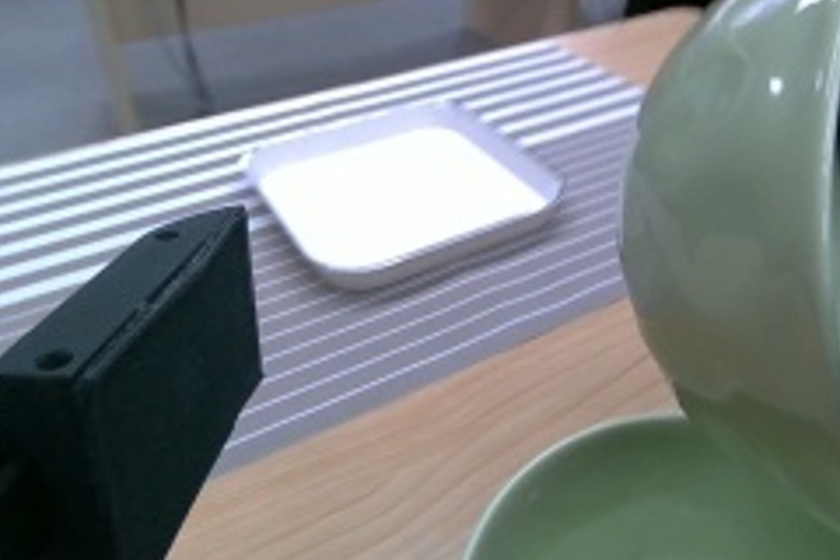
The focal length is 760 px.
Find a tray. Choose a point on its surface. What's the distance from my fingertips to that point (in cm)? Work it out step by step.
Where the fingertips would meet: pixel (565, 253), depth ≈ 11.4 cm
Tray: pixel (400, 190), depth ≈ 44.5 cm
Ahead = object depth − fingertip depth = 44.5 − 11.4 = 33.1 cm
Right of the fingertips ≈ -6.8 cm
Down from the fingertips ≈ -1.5 cm
Total distance = √(ahead² + right² + down²) = √(33.1² + (-6.8)² + (-1.5)²) = 33.8 cm
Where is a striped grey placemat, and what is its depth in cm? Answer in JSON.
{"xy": [50, 211], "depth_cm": 42.7}
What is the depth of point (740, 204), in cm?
11.9
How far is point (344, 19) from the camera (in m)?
2.579
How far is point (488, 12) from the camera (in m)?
2.372
